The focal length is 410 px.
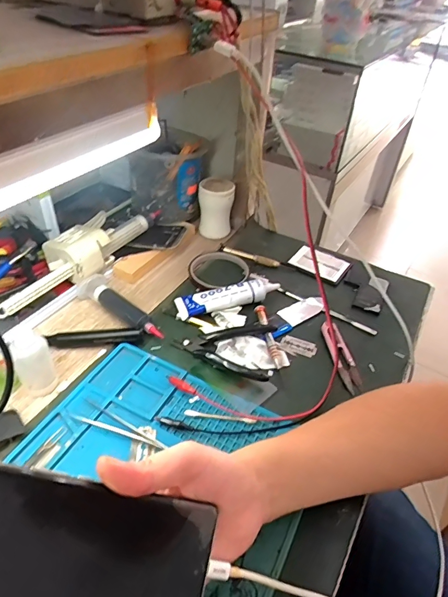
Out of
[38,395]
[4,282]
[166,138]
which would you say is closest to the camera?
[38,395]

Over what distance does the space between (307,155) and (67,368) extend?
0.983 meters

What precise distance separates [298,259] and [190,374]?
0.259m

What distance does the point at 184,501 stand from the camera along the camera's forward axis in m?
0.265

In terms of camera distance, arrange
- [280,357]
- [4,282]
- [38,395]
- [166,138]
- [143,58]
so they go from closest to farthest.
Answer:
[143,58] → [38,395] → [280,357] → [4,282] → [166,138]

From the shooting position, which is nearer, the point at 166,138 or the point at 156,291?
the point at 156,291

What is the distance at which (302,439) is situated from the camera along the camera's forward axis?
32.4 centimetres

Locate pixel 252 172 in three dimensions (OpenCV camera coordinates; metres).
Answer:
(0.039, -0.174, 0.571)

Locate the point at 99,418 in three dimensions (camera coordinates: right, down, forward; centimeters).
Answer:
(-12.0, 11.6, 39.8)

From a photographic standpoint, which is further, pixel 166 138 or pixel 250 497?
pixel 166 138

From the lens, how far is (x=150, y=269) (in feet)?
1.911

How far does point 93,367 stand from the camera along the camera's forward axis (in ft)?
1.504

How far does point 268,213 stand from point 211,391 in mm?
329

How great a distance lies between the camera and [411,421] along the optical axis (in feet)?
1.162

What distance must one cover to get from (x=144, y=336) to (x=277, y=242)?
28.5cm

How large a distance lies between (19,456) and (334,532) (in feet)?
0.920

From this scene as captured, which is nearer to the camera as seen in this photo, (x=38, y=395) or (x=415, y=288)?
(x=38, y=395)

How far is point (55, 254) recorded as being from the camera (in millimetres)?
525

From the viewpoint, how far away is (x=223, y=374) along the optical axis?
18.03 inches

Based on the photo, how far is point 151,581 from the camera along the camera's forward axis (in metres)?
0.246

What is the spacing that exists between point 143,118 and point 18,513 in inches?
12.61

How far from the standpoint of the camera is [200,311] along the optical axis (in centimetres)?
51.3

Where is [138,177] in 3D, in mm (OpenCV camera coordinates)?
(-128, -181, 618)
